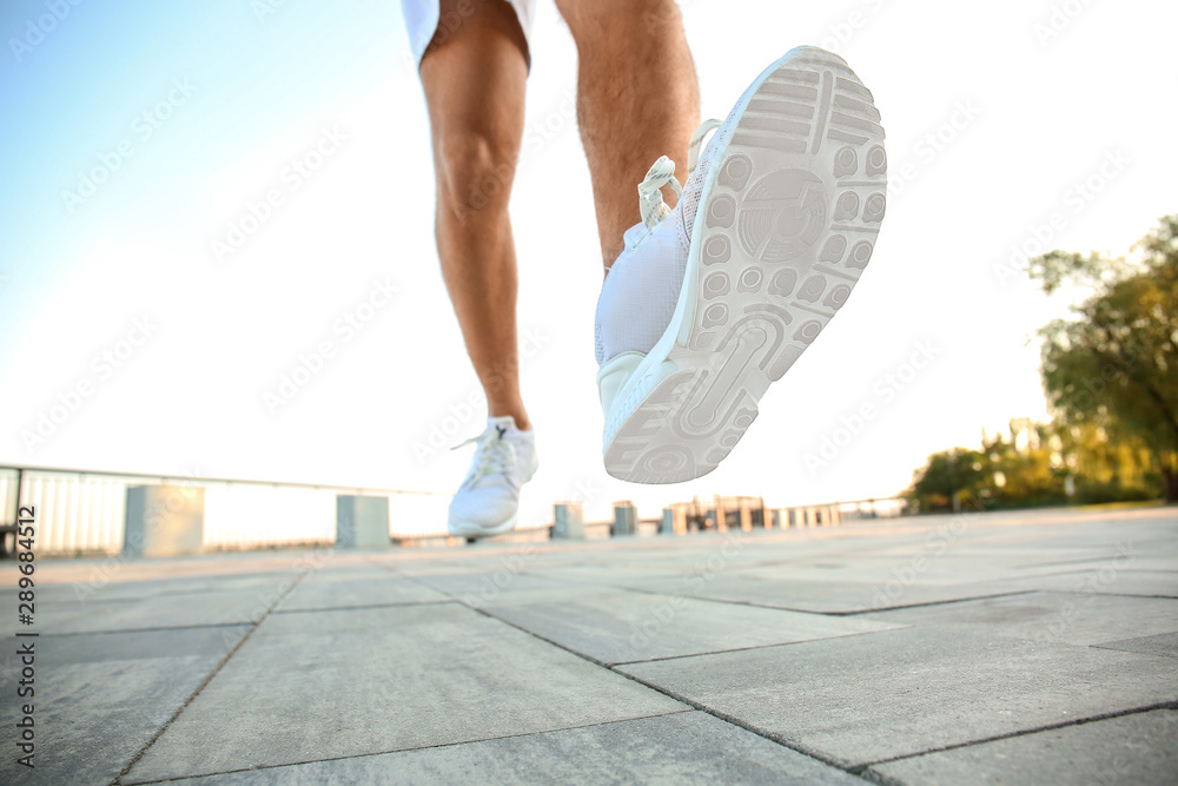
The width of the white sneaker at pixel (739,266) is 130 millimetres.
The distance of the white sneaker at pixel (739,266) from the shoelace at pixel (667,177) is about 92 millimetres.
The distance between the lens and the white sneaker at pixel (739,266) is 478 millimetres.
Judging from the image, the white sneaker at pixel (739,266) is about 275 millimetres long.
